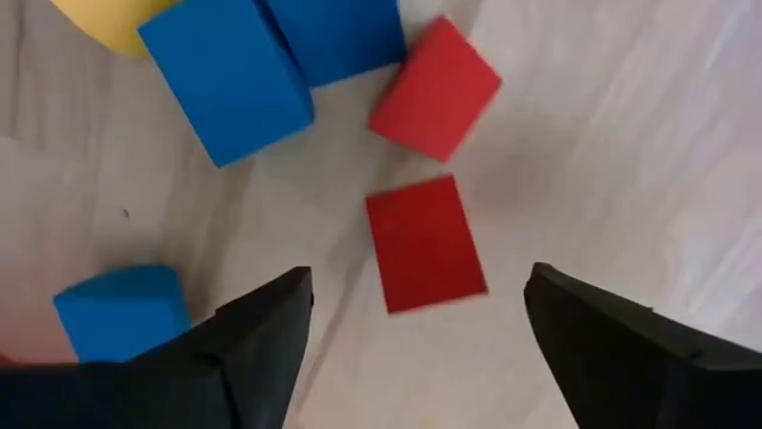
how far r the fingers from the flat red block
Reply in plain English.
I'd put it at 0.6 inches.

